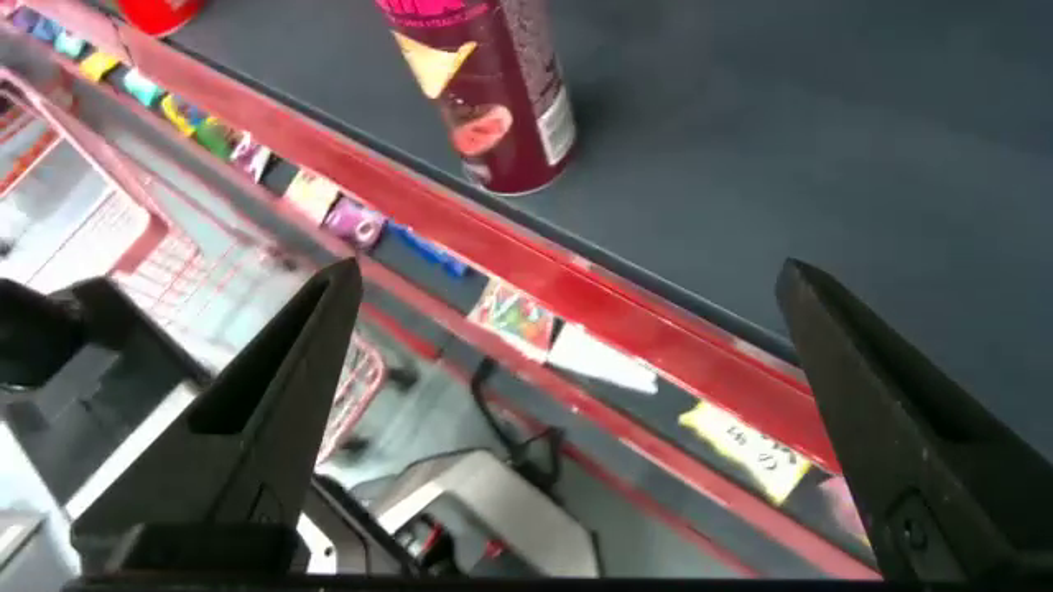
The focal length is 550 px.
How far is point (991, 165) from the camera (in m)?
0.236
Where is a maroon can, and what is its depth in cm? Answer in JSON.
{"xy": [473, 41], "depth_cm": 21.3}
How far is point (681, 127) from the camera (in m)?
0.281
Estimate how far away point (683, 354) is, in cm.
24.6
